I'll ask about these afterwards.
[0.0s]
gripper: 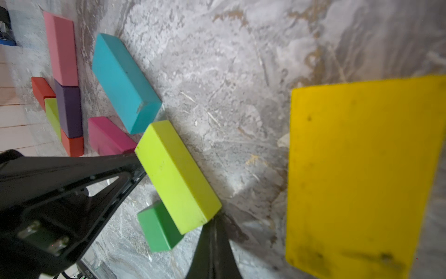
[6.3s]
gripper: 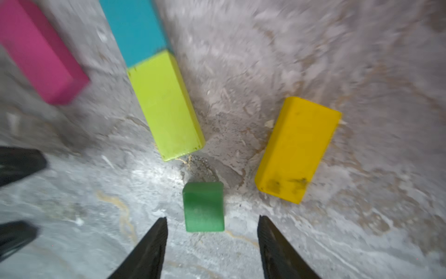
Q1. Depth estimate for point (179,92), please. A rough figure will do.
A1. That's 10 centimeters.

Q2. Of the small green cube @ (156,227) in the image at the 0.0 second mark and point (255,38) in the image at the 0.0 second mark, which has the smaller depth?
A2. It looks like point (255,38) in the image at the 0.0 second mark is nearer.

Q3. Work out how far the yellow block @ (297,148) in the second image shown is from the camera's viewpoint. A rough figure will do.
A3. 10 centimeters.

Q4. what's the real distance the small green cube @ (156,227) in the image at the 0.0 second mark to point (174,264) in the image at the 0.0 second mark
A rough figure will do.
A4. About 6 centimeters apart.

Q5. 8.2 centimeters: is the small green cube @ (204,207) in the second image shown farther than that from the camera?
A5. Yes.

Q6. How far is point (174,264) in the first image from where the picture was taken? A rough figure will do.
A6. Depth: 14 centimeters.

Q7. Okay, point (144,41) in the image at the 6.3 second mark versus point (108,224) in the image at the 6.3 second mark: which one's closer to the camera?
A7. Point (144,41) in the image at the 6.3 second mark is in front.

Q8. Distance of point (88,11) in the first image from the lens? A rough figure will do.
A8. 13 centimeters or so.

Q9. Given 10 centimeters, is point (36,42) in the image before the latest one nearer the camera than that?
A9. No.

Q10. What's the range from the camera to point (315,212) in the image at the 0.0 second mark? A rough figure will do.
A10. I'd estimate 5 centimeters.

